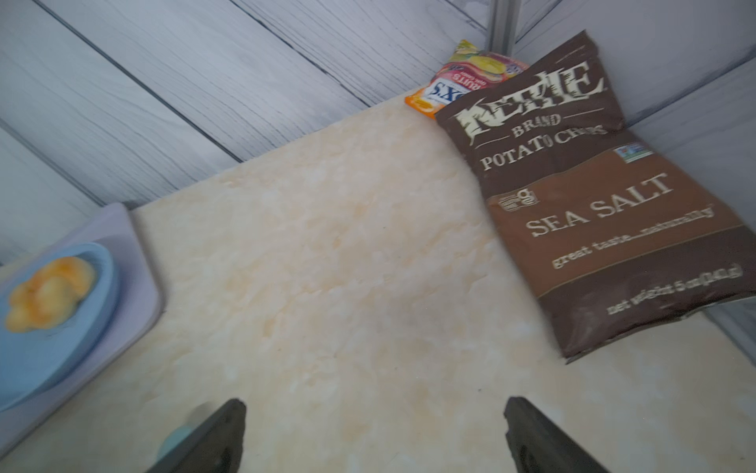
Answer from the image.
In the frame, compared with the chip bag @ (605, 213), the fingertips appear lower.
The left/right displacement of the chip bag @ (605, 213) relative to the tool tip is 18.4 centimeters to the right.
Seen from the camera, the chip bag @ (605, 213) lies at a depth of 21.2 centimeters.
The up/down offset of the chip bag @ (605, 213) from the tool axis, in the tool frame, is 1.7 centimeters up.
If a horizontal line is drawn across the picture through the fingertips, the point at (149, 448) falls below it.
